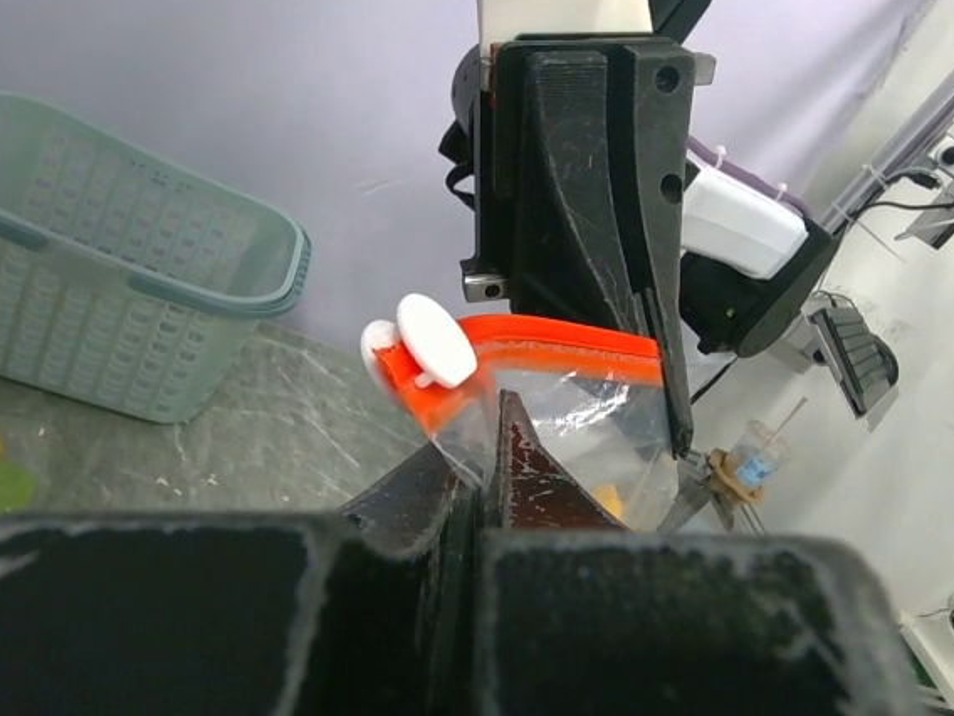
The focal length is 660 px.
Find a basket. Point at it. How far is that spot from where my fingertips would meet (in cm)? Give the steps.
Where the fingertips would meet: at (526, 400), depth ≈ 14.9 cm
Basket: at (136, 271), depth ≈ 48.3 cm
Forward = object depth - fingertip depth = 48.3 - 14.9 = 33.4 cm
Right of the fingertips ≈ -28.5 cm
Down from the fingertips ≈ -5.3 cm
Straight-line distance = √(forward² + right² + down²) = √(33.4² + (-28.5)² + (-5.3)²) = 44.2 cm
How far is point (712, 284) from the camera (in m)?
0.54
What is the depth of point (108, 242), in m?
0.65
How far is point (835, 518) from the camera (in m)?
1.71
